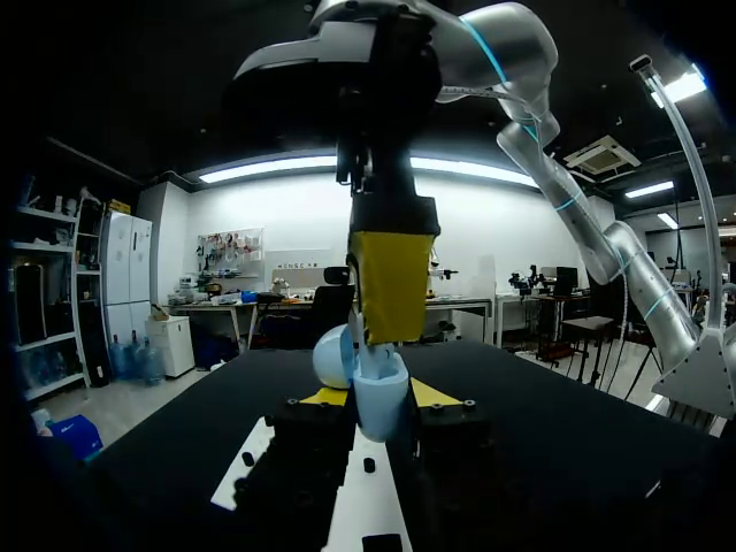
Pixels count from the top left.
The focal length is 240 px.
(1) The spot at pixel (373, 386) is how far from the camera?
1: 9 cm 2: 4 cm 3: 18 cm
Solution: 1
(2) Pick the nearer of the spot at pixel (511, 198) and the spot at pixel (181, 274).
1: the spot at pixel (181, 274) 2: the spot at pixel (511, 198)
Solution: 1
(3) Length of the straight line joining the spot at pixel (373, 386) and the spot at pixel (432, 122)?
1: 360 cm 2: 183 cm 3: 706 cm 4: 93 cm
Solution: 1
